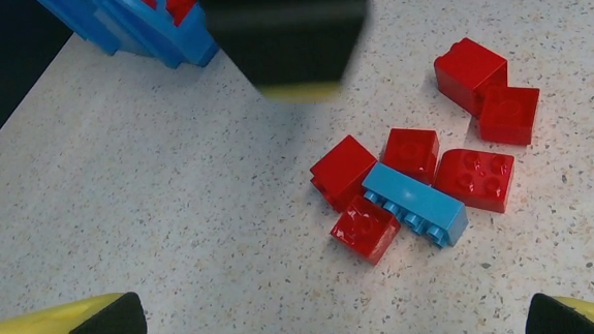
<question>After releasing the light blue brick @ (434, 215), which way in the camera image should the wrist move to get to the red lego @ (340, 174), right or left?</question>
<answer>left</answer>
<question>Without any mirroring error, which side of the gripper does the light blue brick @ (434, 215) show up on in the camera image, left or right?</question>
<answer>right</answer>
